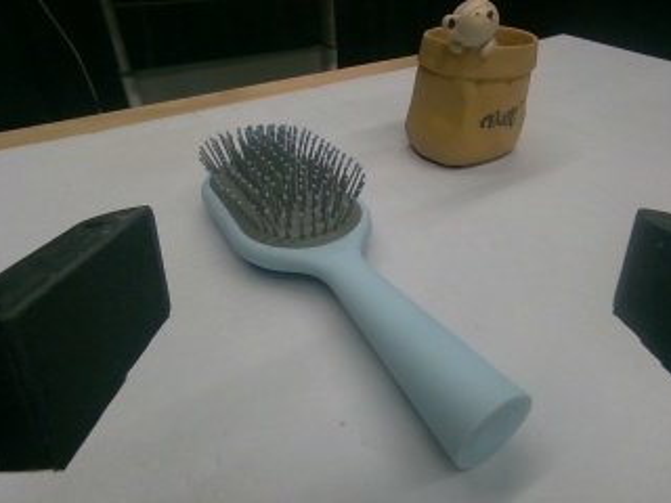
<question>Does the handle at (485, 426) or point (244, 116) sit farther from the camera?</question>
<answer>Point (244, 116) is deeper.</answer>
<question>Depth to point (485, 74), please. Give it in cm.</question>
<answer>Estimated at 27.1 centimetres.</answer>
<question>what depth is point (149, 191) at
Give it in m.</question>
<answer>Roughly 0.294 metres.</answer>
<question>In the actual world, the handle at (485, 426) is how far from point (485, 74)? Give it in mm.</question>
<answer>Around 218 millimetres, point to point.</answer>
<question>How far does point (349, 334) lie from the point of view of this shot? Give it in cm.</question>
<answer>That's 19.2 centimetres.</answer>
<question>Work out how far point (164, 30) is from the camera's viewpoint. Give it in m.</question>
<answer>Around 1.556 metres.</answer>
